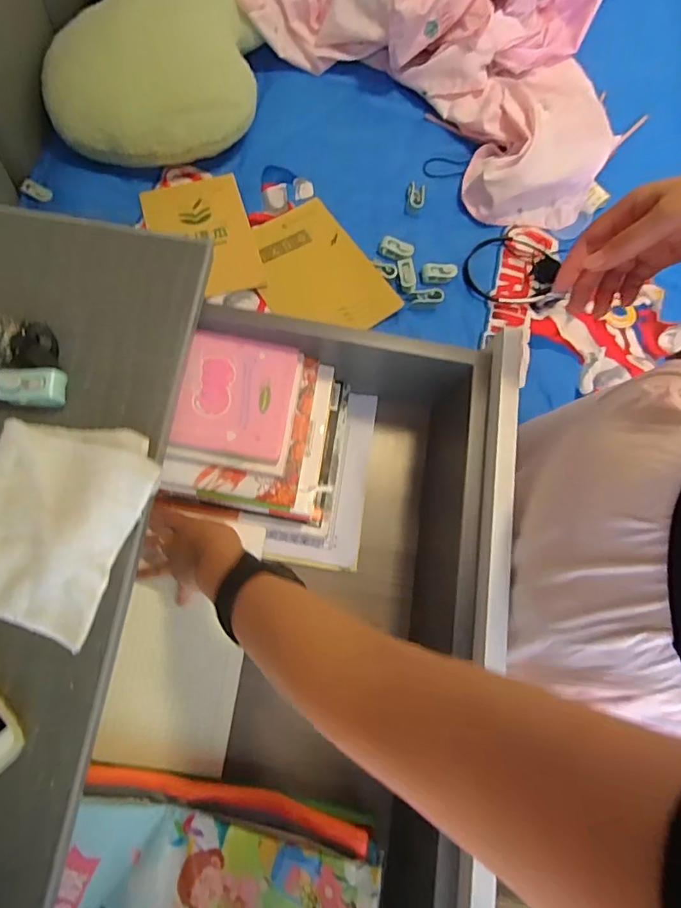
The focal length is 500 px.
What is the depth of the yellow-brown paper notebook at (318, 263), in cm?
82.0
